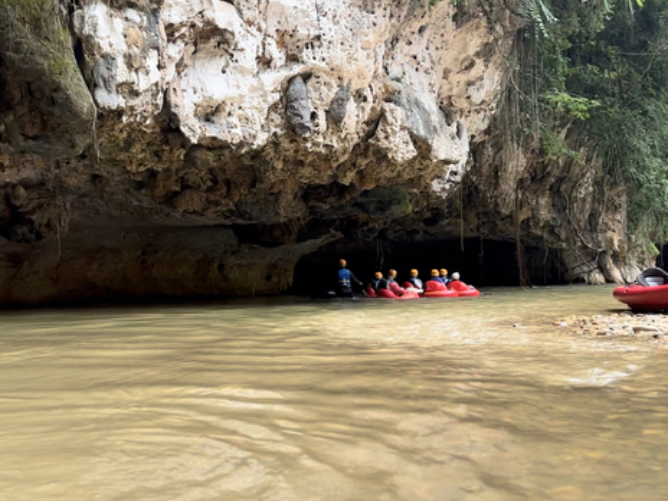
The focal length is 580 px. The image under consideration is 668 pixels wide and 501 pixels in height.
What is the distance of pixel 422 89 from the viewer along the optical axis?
968 centimetres

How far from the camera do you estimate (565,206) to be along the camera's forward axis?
46.5 feet

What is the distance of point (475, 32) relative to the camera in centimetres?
999

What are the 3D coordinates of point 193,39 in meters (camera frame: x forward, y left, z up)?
(6.91, 1.67, 2.50)

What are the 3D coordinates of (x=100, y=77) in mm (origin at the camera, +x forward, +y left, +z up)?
(6133, 2502, 1854)

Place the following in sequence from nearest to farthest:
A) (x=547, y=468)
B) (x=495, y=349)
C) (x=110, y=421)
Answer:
(x=547, y=468)
(x=110, y=421)
(x=495, y=349)

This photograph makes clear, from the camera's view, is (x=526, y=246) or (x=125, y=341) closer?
(x=125, y=341)

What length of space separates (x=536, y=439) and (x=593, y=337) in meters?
3.14

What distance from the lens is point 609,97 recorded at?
12.2m

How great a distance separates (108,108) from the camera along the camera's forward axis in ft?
20.6

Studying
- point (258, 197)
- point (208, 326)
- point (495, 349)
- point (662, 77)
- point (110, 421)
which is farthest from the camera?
point (662, 77)

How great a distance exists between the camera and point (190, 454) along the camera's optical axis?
6.22ft

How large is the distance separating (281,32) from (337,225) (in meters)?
5.51

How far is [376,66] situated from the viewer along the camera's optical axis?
8828 millimetres

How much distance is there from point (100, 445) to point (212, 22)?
19.7 feet

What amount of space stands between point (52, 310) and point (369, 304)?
4763 mm

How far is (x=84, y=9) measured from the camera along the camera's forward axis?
5.86 meters

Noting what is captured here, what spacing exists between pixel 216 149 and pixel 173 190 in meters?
1.68

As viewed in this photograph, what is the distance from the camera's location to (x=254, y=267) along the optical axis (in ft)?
42.2

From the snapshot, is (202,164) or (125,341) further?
(202,164)

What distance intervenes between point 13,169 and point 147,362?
207 inches

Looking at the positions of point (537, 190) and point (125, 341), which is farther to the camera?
point (537, 190)

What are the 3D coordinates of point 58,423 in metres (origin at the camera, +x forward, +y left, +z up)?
(2.21, 1.08, -0.68)
